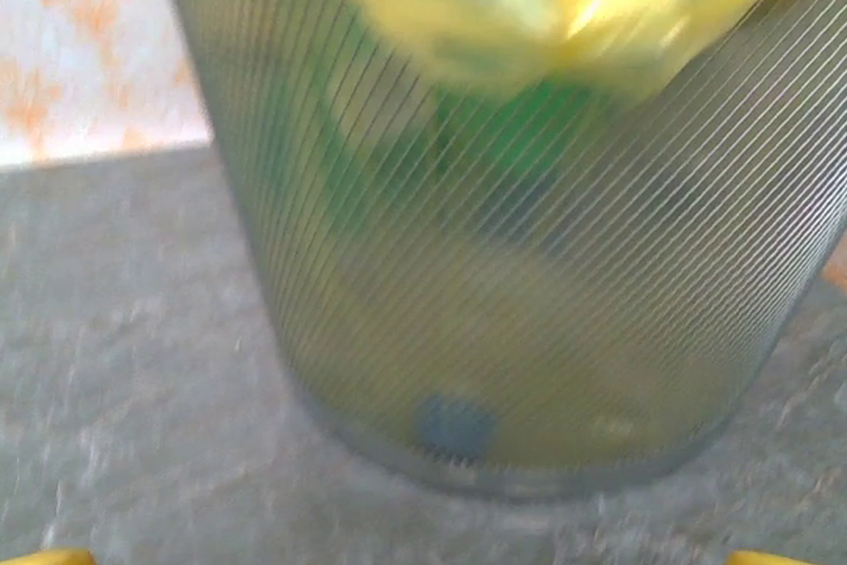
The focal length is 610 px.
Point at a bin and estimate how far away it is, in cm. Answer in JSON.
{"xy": [531, 287], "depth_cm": 14.8}
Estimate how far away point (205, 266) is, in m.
0.334
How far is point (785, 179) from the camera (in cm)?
13.5
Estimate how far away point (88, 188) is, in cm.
41.2
